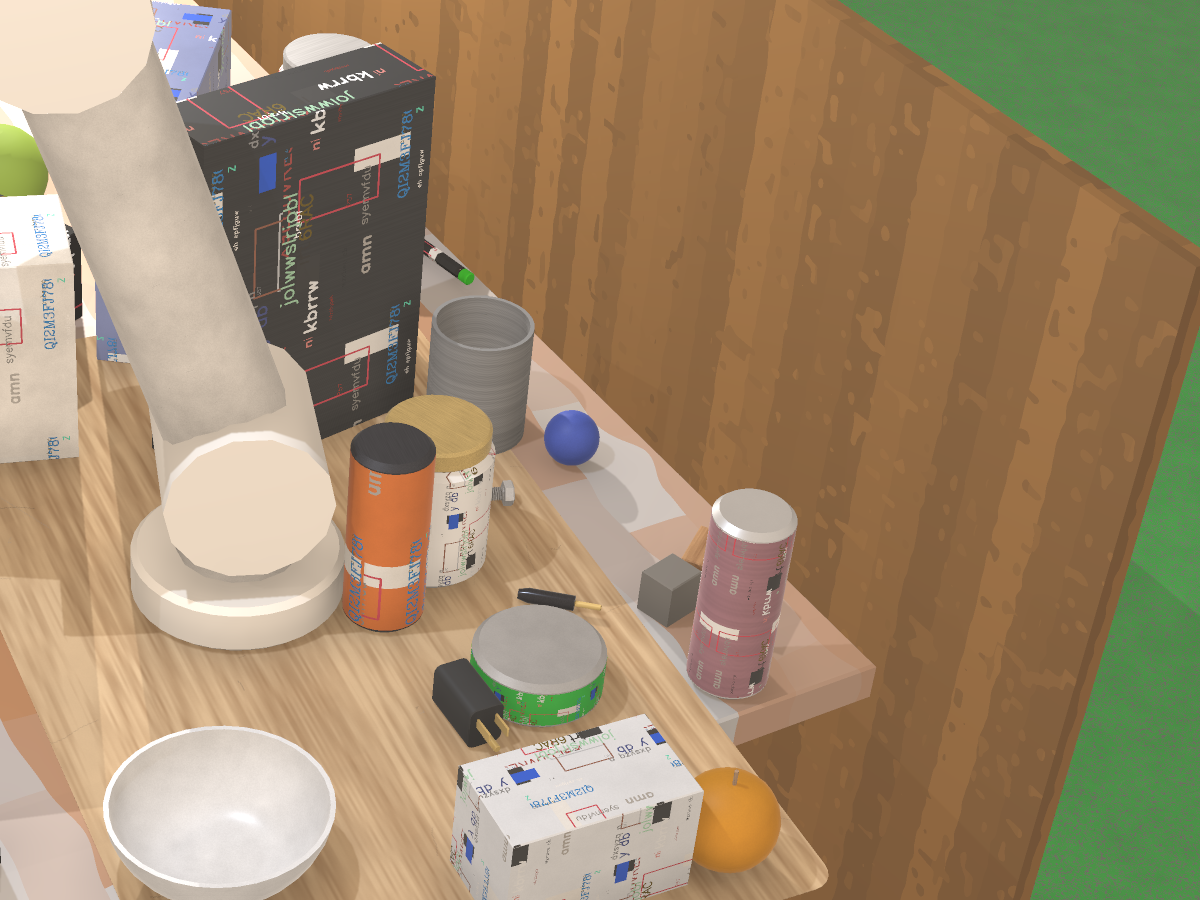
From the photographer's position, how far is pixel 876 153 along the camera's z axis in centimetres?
172.8

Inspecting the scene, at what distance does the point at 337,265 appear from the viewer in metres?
1.610

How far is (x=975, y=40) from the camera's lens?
4595 mm

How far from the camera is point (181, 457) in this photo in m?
1.424

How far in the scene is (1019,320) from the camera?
1638mm

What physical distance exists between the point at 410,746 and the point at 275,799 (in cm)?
10.4

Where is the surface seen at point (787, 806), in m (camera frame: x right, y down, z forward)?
(0.163, 0.309, 2.053)

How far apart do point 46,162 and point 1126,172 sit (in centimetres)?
315.7

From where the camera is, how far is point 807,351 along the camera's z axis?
186.3cm

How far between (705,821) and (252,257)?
0.488m

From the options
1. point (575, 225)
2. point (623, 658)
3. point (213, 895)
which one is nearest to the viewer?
point (213, 895)

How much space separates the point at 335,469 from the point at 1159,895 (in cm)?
144.5

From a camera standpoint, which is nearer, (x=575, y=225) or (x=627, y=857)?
(x=627, y=857)

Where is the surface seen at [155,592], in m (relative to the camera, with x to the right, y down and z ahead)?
(-0.279, 0.089, 1.484)

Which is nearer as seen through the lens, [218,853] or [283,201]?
[218,853]

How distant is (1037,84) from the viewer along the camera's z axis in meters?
4.463

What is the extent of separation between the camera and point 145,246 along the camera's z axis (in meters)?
1.337
